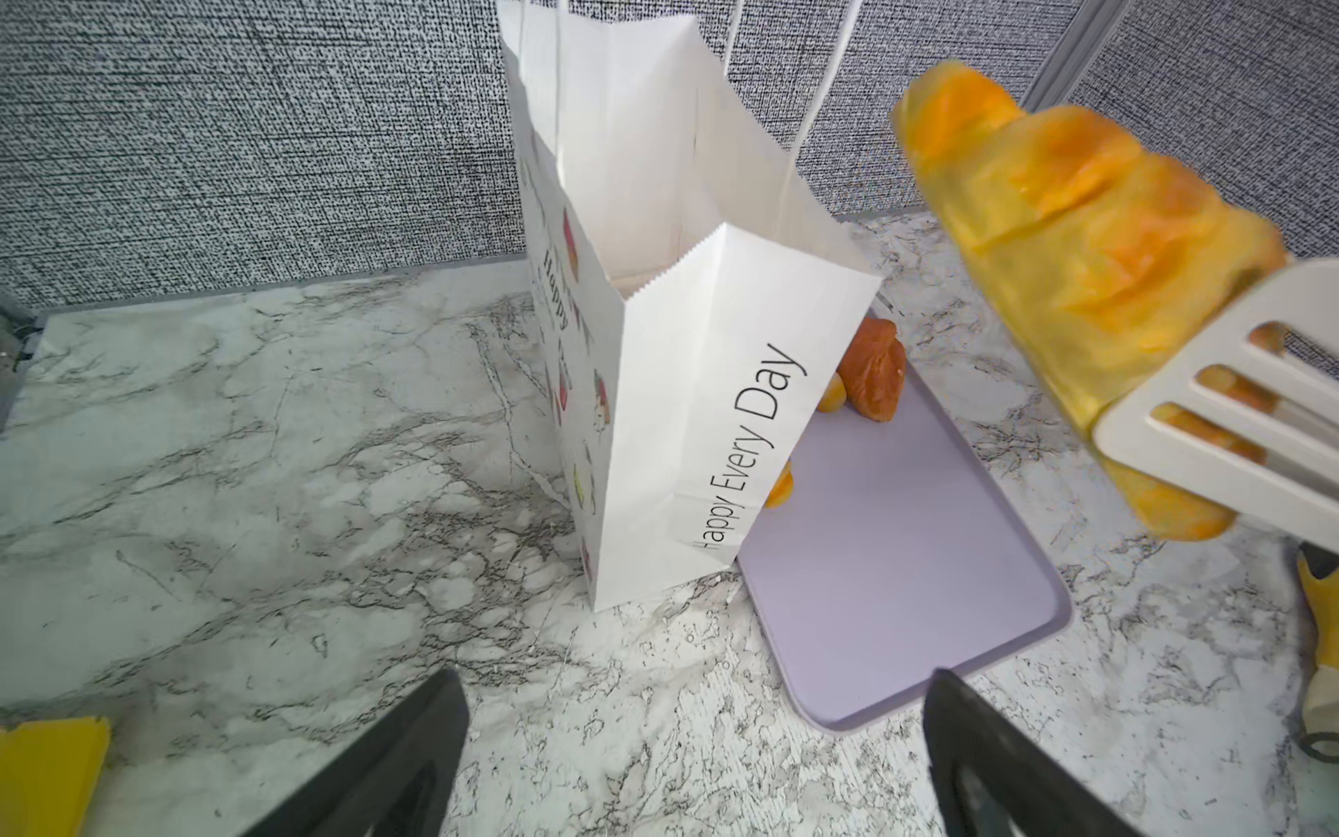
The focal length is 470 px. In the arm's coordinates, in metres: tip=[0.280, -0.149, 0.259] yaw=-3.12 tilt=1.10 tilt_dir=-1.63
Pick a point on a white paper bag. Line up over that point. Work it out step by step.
White paper bag: pixel (723, 378)
Where the gripper would land: (626, 763)
Gap right in the picture ≈ 0.019 m
Gap up in the picture ≈ 0.108 m
Picture right, in the arm's axes = (cos(yaw), sin(yaw)) = (cos(-3.12), sin(-3.12)) = (-1.000, -0.022)
Picture up, in the arm's axes = (-sin(yaw), cos(yaw)) = (0.022, -1.000)
Move = gap right × picture right + gap up × picture up = 0.019 × (-1.000, -0.022) + 0.108 × (0.022, -1.000) = (-0.017, -0.108) m
Goal = tip + move = (0.280, -0.149) + (-0.017, -0.108) = (0.263, -0.257) m
Distance to move = √((-0.017)² + (-0.108)²) = 0.109 m
Lined up before moving (within 0.02 m)? 0.109 ≥ 0.02, so no
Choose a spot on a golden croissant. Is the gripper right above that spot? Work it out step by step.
Golden croissant: pixel (1072, 238)
Where the gripper would land: (626, 763)
Gap right in the picture ≈ 0.087 m
Gap up in the picture ≈ 0.087 m
Picture right, in the arm's axes = (cos(yaw), sin(yaw)) = (cos(-3.12), sin(-3.12)) = (-1.000, -0.022)
Picture up, in the arm's axes = (-sin(yaw), cos(yaw)) = (0.022, -1.000)
Move = gap right × picture right + gap up × picture up = 0.087 × (-1.000, -0.022) + 0.087 × (0.022, -1.000) = (-0.085, -0.089) m
Goal = tip + move = (0.280, -0.149) + (-0.085, -0.089) = (0.195, -0.238) m
Distance to move = √((-0.085)² + (-0.089)²) = 0.123 m
Lined up (within 0.02 m)? 0.123 ≥ 0.02, so no
